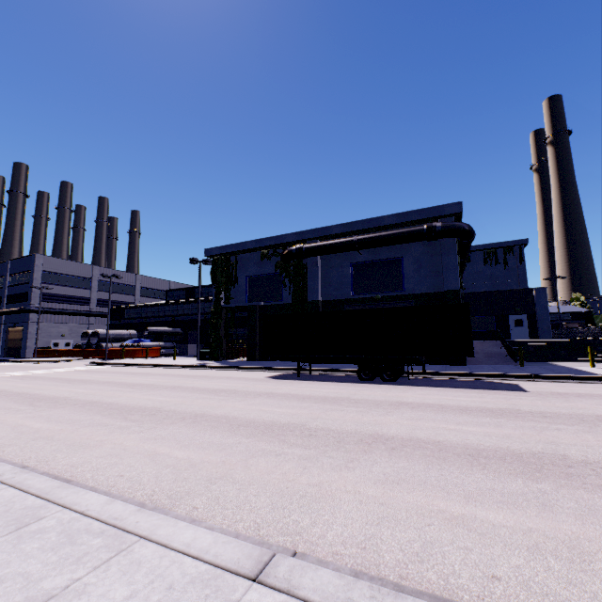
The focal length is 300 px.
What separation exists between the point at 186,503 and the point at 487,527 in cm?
359

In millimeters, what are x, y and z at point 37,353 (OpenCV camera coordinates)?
(-37172, 7355, 42406)

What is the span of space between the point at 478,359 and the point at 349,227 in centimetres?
1312

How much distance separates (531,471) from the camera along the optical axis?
15.3 ft

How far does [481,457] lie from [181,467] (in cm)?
513

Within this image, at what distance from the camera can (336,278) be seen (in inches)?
949

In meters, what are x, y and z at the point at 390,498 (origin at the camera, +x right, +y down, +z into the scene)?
(1.18, 2.59, 3.96)

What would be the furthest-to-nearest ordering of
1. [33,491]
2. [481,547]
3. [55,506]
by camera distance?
[33,491], [55,506], [481,547]

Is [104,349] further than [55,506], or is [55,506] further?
[104,349]

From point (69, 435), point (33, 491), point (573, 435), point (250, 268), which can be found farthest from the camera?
point (250, 268)

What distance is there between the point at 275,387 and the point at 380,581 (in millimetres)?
11211

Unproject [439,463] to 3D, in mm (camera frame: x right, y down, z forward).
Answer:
(2317, 2710, 5027)

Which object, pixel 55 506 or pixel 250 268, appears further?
pixel 250 268

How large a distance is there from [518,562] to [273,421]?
569 cm

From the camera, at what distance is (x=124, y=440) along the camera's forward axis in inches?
254

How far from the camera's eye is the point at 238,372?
1961 cm

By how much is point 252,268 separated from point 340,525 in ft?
83.4

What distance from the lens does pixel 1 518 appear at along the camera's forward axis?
125 inches

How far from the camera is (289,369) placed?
1967cm

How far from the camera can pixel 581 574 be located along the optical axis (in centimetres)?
264

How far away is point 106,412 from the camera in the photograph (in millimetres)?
9086

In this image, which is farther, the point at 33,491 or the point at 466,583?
the point at 33,491

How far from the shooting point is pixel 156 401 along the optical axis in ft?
35.1
